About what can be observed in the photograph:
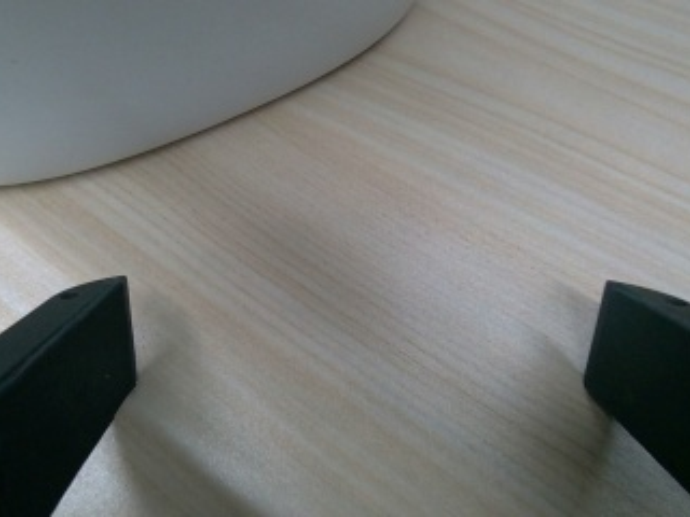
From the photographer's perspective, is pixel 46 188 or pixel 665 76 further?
pixel 665 76

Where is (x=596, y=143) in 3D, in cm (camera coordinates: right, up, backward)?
(6.9, 3.2, -13.4)

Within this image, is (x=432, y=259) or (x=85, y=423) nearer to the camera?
(x=85, y=423)

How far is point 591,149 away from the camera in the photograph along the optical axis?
133 mm

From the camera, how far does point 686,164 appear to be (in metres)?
0.13

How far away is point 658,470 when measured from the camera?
0.10 meters

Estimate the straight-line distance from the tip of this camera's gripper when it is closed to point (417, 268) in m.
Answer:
0.02

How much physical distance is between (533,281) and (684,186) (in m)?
0.05

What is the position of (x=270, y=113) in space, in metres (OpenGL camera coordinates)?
(-0.022, 0.042, -0.134)

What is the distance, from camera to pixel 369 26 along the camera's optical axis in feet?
0.45

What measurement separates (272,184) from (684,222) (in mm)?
105

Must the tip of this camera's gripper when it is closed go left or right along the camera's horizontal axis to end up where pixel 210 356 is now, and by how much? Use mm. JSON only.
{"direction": "left", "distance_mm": 31}

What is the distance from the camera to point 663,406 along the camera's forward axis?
0.07m

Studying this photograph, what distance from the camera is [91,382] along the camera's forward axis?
0.225 feet

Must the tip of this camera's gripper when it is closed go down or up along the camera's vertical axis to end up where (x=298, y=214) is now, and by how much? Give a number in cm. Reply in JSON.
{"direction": "up", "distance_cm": 2.0}

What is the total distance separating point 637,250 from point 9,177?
157 mm

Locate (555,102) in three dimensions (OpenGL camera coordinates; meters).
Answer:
(0.061, 0.046, -0.141)

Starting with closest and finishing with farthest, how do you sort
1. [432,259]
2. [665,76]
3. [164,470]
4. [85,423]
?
[85,423] → [164,470] → [432,259] → [665,76]

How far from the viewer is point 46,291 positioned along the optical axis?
106mm

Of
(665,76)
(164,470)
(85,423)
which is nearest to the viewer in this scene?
(85,423)

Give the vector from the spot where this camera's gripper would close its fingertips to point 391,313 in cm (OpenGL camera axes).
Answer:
(1.0, -0.4, 0.4)

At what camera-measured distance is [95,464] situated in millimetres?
89

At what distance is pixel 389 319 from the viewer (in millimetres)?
108

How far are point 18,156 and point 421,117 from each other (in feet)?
0.34

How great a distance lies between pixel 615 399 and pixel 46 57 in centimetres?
12.5

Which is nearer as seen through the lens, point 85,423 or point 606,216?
point 85,423

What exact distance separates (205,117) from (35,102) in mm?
40
